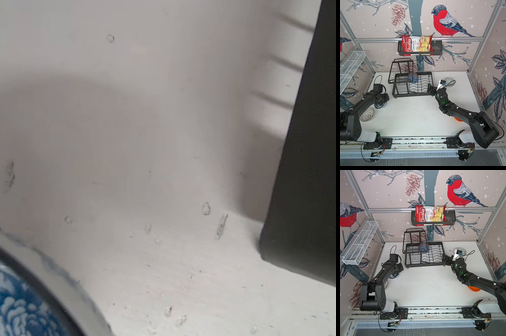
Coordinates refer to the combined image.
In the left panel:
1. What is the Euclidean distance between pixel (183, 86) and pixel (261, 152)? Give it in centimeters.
~5 centimeters
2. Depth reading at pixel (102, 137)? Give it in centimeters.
~15 centimeters
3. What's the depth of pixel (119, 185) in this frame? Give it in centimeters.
~15 centimeters
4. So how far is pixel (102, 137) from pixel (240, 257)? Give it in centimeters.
~8 centimeters
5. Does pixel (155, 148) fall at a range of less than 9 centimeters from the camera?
nope
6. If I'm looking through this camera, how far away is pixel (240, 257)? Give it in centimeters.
~17 centimeters
